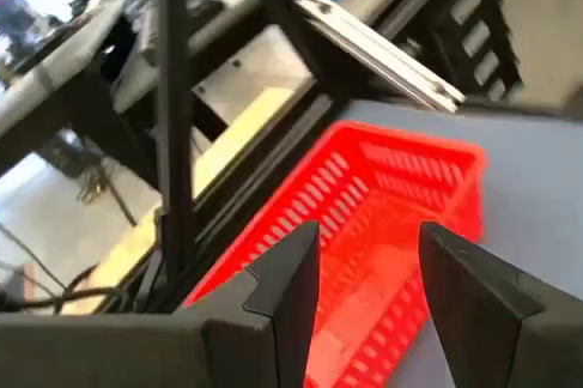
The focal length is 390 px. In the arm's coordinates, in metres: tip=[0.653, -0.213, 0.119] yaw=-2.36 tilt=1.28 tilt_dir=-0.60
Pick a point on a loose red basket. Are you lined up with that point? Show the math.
Loose red basket: pixel (365, 216)
Going straight down, the gripper lands at: (492, 384)
Gap right in the picture ≈ -0.049 m
Gap up in the picture ≈ 0.121 m
Picture right, in the arm's axes = (cos(yaw), sin(yaw)) = (cos(-2.36), sin(-2.36)) = (-0.710, -0.704)
Picture up, in the arm's axes = (-sin(yaw), cos(yaw)) = (0.704, -0.710)
Move = gap right × picture right + gap up × picture up = -0.049 × (-0.710, -0.704) + 0.121 × (0.704, -0.710) = (0.120, -0.051) m
New position = tip + move = (0.653, -0.213) + (0.120, -0.051) = (0.773, -0.264) m
Length of the move = √(0.120² + (-0.051)²) = 0.130 m
Lined up (within 0.02 m)? 0.130 ≥ 0.02, so no
